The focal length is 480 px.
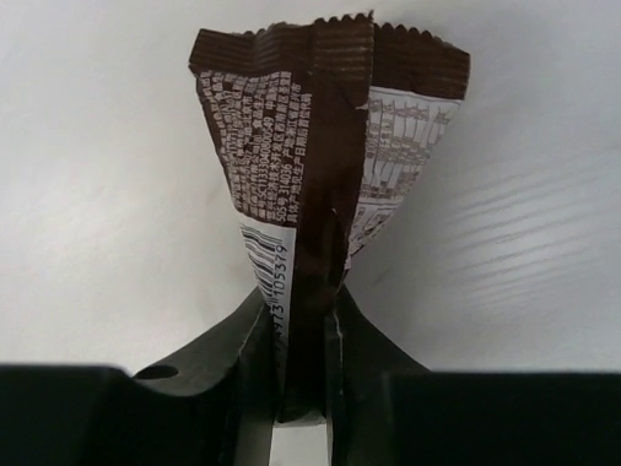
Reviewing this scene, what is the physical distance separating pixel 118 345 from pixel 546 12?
0.603ft

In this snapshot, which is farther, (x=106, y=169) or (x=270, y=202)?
(x=106, y=169)

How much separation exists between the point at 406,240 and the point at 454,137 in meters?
0.034

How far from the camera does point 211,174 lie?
15.8 cm

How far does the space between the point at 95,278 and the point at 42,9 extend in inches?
3.71

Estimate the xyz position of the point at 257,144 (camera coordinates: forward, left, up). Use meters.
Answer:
(0.099, 0.011, 0.018)

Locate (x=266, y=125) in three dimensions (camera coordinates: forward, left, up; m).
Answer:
(0.097, 0.009, 0.022)

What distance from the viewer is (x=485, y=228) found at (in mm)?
140

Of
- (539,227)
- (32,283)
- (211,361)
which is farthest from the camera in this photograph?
(32,283)

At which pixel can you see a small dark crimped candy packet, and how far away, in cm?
(324,164), 9.7 cm

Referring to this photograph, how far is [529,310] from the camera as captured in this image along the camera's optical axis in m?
0.144

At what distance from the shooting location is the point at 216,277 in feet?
0.556

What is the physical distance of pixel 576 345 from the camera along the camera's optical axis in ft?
0.470

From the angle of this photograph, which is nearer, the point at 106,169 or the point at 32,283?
the point at 106,169

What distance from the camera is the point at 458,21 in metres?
0.126

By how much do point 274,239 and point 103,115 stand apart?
0.308 ft

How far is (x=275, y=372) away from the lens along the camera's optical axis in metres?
0.111

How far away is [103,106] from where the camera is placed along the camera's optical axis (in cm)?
16.1
